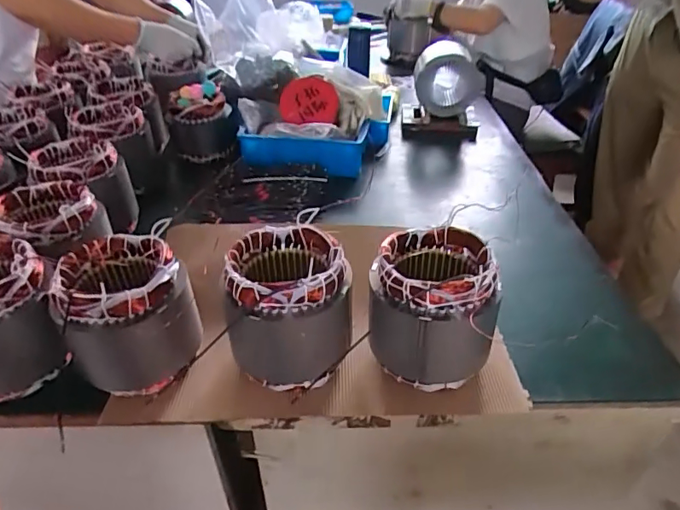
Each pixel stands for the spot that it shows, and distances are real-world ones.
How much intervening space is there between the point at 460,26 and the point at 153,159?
1.351m

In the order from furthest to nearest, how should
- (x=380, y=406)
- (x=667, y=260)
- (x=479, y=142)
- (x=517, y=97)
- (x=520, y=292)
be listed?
(x=517, y=97) → (x=667, y=260) → (x=479, y=142) → (x=520, y=292) → (x=380, y=406)

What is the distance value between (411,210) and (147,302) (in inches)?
23.92

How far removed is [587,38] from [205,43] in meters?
1.830

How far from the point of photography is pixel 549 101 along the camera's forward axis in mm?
2335

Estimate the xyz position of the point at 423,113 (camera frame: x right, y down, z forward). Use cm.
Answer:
(23.8, -40.5, 143.3)

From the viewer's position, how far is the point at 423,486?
74.8cm

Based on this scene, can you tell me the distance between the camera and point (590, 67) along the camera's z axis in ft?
7.031

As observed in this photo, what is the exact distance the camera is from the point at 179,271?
0.628 metres

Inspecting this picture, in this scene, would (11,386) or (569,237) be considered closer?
(11,386)

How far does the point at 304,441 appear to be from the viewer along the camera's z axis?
660 millimetres

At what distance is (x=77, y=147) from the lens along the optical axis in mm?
931

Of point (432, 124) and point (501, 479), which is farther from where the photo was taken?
point (432, 124)

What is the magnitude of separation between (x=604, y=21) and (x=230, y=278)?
87.80 inches

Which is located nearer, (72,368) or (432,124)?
(72,368)

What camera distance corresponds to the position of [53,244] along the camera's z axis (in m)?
0.710

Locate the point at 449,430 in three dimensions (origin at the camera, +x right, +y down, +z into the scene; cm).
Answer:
(14.0, 22.5, 64.5)

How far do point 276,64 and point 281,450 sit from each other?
0.897 meters

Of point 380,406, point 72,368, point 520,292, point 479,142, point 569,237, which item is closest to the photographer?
point 380,406

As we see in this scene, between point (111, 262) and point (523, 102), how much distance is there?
6.282 ft

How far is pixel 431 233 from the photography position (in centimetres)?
65.1

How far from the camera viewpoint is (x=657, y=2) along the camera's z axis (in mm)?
1532

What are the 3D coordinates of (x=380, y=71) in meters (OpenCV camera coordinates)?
(0.149, -0.683, 1.869)
